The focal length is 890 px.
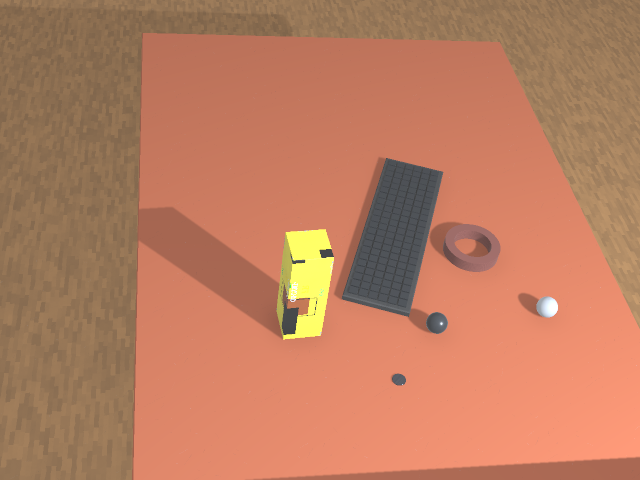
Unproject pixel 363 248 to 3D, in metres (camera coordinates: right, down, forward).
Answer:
(0.086, 0.017, 1.758)

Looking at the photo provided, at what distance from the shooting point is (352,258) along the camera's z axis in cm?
175.9

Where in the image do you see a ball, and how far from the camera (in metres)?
(547,307), 1.676 metres

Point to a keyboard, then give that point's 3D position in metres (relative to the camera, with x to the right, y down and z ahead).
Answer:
(394,238), at (0.150, -0.003, 1.792)

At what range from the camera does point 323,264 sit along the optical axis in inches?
58.04

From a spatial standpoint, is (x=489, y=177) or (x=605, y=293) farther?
(x=489, y=177)

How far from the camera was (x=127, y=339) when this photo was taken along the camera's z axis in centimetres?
241.0

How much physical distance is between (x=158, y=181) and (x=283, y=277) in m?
0.455

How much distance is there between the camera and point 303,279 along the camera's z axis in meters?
1.490

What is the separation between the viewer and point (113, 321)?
244.8 cm

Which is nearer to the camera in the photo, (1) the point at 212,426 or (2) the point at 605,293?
(1) the point at 212,426

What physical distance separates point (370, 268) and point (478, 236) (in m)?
0.256

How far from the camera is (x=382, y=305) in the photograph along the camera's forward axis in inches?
65.40

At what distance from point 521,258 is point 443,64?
695 mm

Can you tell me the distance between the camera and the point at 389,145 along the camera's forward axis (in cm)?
203.0

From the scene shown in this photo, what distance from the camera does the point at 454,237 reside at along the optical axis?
179.9 cm

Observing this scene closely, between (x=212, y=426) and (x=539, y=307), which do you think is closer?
(x=212, y=426)

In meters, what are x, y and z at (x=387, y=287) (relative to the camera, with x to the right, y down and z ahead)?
(0.128, 0.090, 1.693)

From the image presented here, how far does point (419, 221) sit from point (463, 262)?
0.446ft
